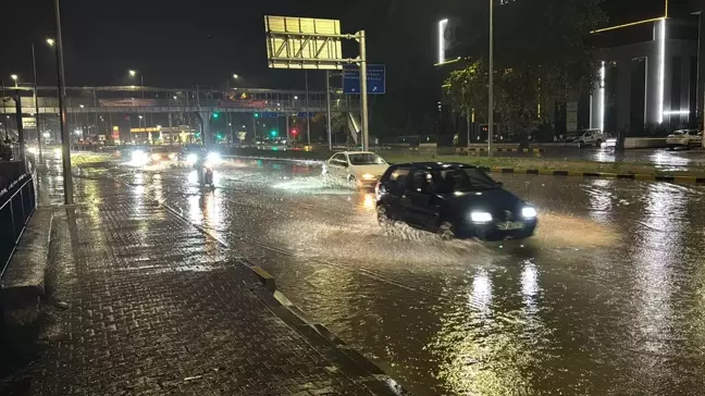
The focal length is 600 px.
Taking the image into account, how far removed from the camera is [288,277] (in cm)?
855

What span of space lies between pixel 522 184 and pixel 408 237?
12469mm

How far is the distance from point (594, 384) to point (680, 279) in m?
3.97

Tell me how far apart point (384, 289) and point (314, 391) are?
10.9 ft

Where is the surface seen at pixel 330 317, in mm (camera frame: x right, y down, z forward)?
(-248, 1324, 6684)

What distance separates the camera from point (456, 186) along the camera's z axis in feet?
36.4

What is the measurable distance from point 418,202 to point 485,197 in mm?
1336

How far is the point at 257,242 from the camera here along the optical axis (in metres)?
11.4

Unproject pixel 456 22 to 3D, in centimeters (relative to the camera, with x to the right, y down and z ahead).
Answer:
(1279, -2163, 7400)

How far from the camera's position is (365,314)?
671 cm

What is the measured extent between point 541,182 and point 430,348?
757 inches

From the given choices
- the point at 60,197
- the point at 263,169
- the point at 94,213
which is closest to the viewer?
the point at 94,213

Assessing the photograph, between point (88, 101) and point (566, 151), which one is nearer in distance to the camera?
point (566, 151)

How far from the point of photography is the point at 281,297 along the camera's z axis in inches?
289

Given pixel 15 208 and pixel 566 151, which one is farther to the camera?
pixel 566 151

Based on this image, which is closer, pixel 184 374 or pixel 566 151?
pixel 184 374

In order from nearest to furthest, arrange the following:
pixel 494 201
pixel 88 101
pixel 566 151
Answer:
pixel 494 201 → pixel 566 151 → pixel 88 101

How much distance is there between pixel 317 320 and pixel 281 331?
69 centimetres

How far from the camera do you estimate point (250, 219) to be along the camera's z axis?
47.9ft

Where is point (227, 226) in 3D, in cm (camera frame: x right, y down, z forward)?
(-278, 64, 1344)

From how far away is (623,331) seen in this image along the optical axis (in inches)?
233

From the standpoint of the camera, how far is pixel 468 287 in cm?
770

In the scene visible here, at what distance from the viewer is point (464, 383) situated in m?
4.77
